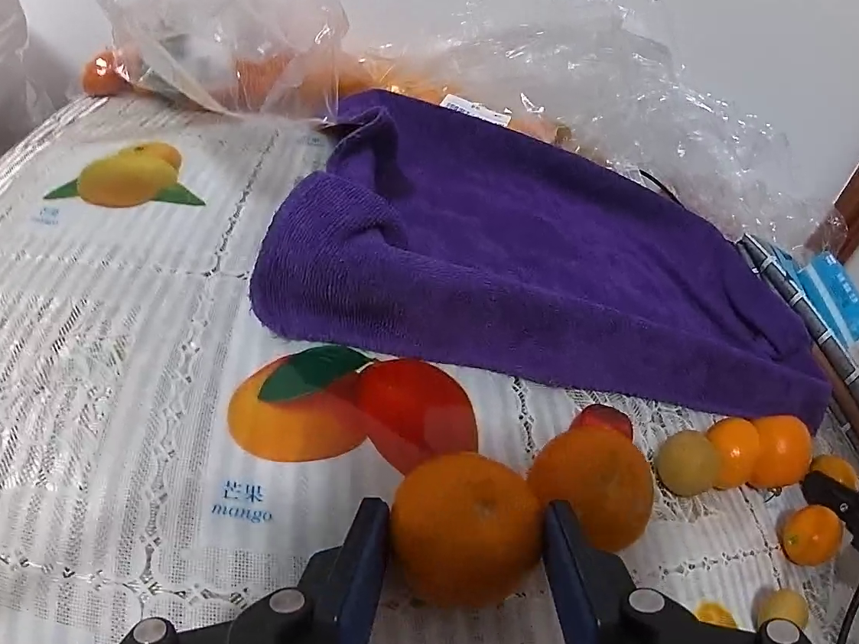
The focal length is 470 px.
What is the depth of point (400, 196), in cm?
24.1
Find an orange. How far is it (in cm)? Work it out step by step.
Position in the image: (466, 516)
Edge pixels: (390, 530), (541, 530)
Size in the image = 541 - 390 = 151 px
Real size ≈ 3.6 cm
Distance from the camera = focal length · real size / size in the image = 470 · 3.6 / 151 = 11.2 cm
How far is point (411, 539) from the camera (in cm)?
10.4
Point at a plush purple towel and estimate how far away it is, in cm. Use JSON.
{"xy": [449, 236], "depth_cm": 23.2}
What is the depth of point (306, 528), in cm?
11.7
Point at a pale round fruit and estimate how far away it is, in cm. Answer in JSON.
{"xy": [687, 461], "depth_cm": 17.2}
